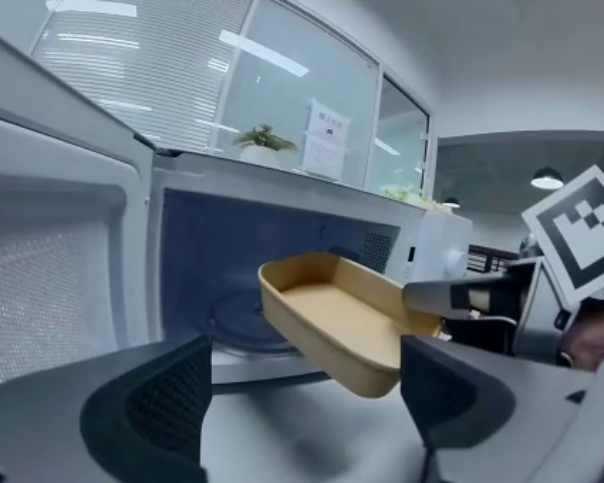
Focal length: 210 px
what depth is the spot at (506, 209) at Approx. 309.8 cm.
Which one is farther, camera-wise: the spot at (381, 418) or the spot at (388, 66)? The spot at (388, 66).
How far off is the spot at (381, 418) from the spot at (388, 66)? Approx. 229.0 cm.
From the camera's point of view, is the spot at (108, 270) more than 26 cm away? No.
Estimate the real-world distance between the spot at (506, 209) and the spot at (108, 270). Approx. 503.9 cm.
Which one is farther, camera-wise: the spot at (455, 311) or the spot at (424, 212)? The spot at (424, 212).
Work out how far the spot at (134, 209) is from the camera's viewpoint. Approx. 12.6 cm.
